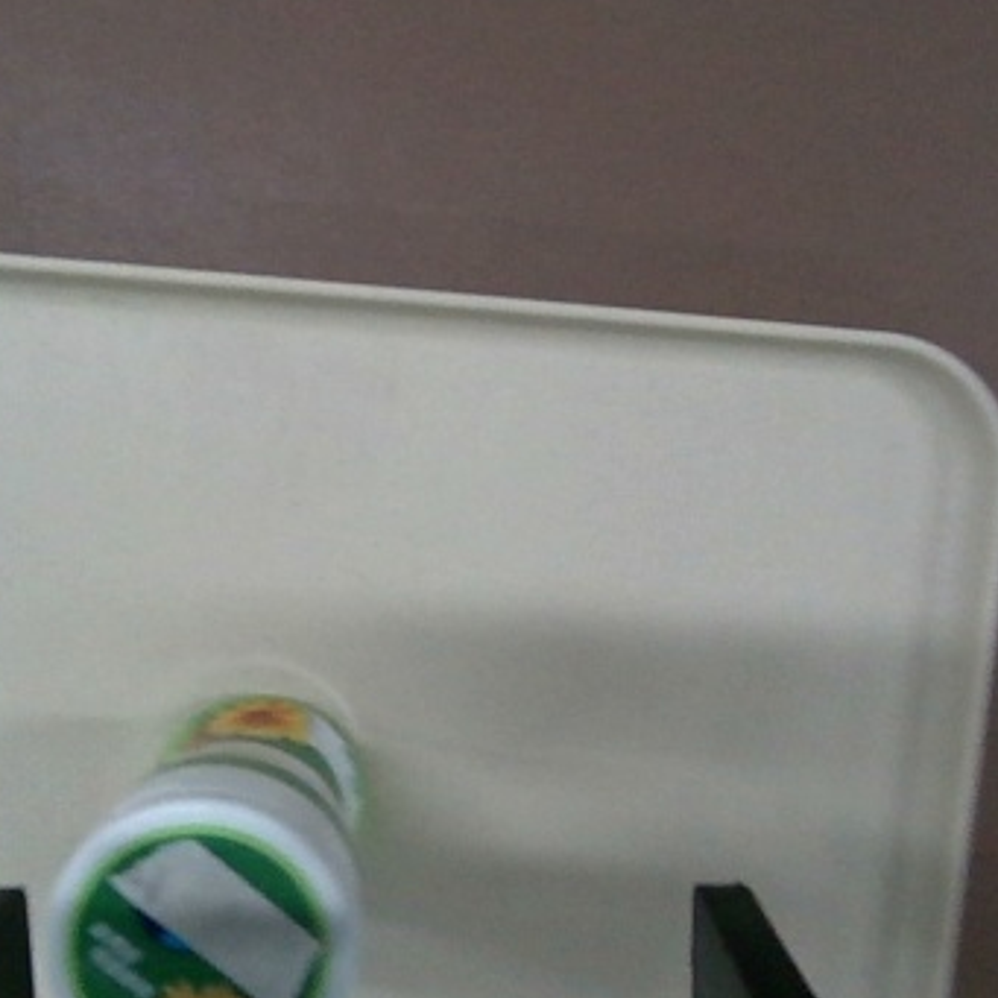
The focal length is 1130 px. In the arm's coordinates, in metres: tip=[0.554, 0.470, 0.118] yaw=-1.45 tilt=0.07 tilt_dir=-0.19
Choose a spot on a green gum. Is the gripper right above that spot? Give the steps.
Green gum: at (212, 929)
Where the gripper would land: (390, 695)
Error right in the picture ≈ -0.026 m
Error up in the picture ≈ -0.015 m
Picture right, in the arm's axes = (cos(yaw), sin(yaw)) = (cos(-1.45), sin(-1.45)) = (0.121, -0.993)
Picture up, in the arm's axes = (-sin(yaw), cos(yaw)) = (0.993, 0.121)
Move = error right * picture right + error up * picture up = -0.026 * (0.121, -0.993) + (-0.015) * (0.993, 0.121) = (-0.018, 0.024) m
New position = tip + move = (0.554, 0.470) + (-0.018, 0.024) = (0.536, 0.494) m
Length of the move = sqrt((-0.018)^2 + 0.024^2) = 0.030 m
Lined up (within 0.02 m)? 0.030 >= 0.02, so no
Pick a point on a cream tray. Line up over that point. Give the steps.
Cream tray: at (659, 539)
Where the gripper would land: (390, 695)
Error right in the picture ≈ 0.067 m
Error up in the picture ≈ 0.037 m
Picture right, in the arm's axes = (cos(yaw), sin(yaw)) = (cos(-1.45), sin(-1.45)) = (0.121, -0.993)
Picture up, in the arm's axes = (-sin(yaw), cos(yaw)) = (0.993, 0.121)
Move = error right * picture right + error up * picture up = 0.067 * (0.121, -0.993) + 0.037 * (0.993, 0.121) = (0.045, -0.062) m
New position = tip + move = (0.554, 0.470) + (0.045, -0.062) = (0.599, 0.408) m
Length of the move = sqrt(0.045^2 + (-0.062)^2) = 0.077 m
Lined up before moving (within 0.02 m)? 0.077 >= 0.02, so no
